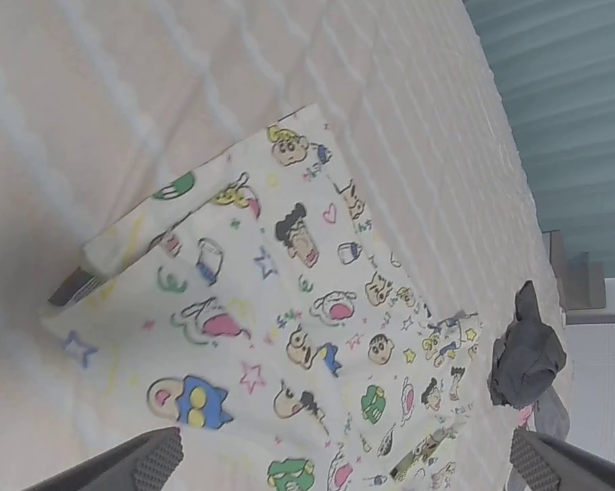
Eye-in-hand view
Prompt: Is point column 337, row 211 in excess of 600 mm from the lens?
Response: No.

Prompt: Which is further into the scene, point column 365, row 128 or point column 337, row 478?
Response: point column 365, row 128

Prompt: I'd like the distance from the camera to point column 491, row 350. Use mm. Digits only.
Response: 707

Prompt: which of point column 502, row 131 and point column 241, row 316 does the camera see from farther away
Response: point column 502, row 131

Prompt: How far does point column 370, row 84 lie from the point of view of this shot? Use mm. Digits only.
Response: 476

